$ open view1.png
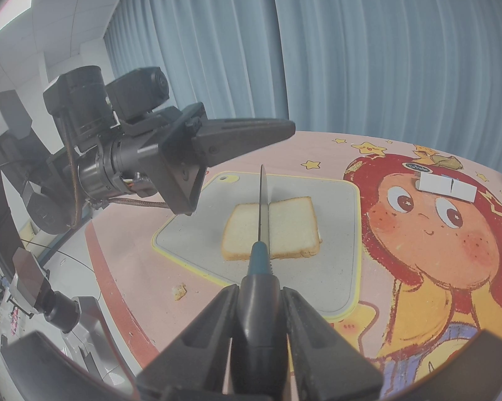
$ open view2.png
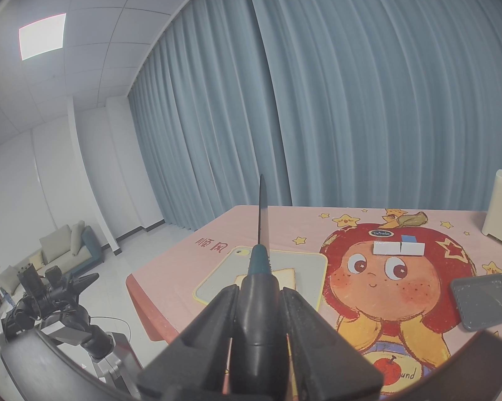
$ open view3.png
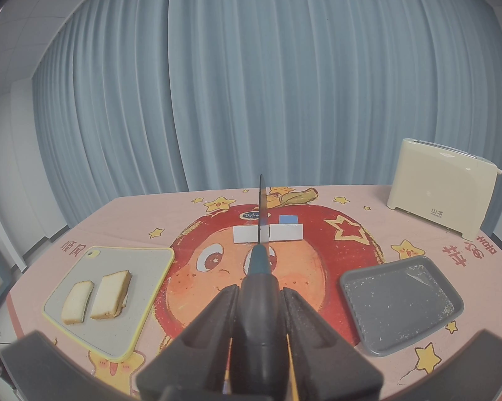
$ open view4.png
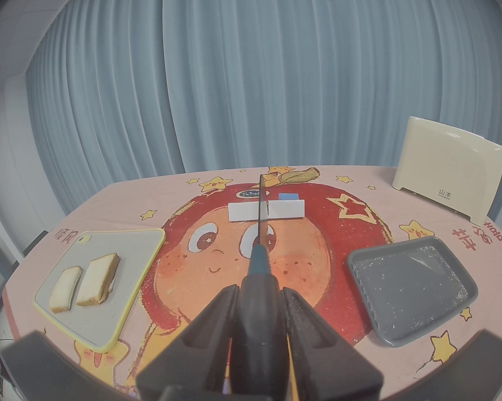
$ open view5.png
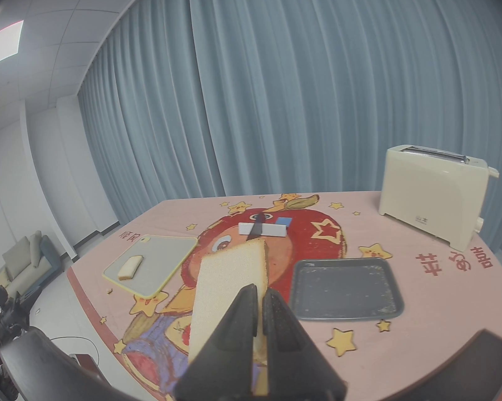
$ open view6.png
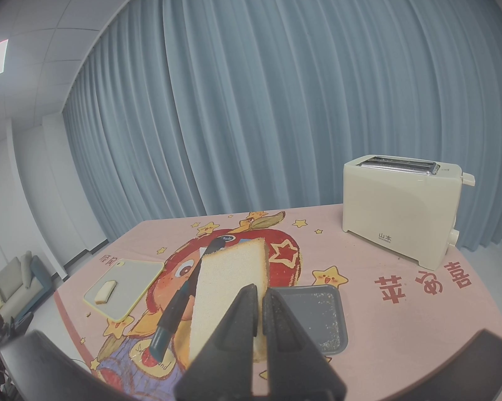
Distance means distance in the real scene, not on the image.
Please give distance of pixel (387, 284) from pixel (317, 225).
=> approx. 22.8 centimeters
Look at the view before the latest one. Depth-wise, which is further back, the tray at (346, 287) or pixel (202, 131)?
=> pixel (202, 131)
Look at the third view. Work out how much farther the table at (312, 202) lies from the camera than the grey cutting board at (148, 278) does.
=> approx. 16.1 centimeters
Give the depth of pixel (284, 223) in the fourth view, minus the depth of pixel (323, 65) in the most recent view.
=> -41.1 centimeters
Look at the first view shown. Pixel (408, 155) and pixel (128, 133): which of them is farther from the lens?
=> pixel (408, 155)
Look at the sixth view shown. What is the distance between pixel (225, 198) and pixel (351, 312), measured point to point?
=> approx. 104.0 centimeters
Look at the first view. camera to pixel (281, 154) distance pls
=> approx. 35.1 centimeters
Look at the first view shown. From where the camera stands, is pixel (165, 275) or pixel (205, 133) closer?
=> pixel (205, 133)
